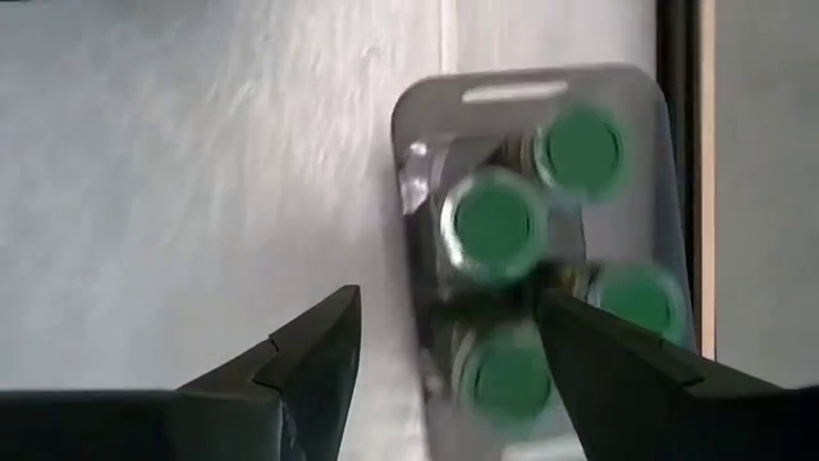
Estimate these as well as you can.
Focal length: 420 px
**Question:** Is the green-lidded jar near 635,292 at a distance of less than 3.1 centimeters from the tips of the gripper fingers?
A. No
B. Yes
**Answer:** A

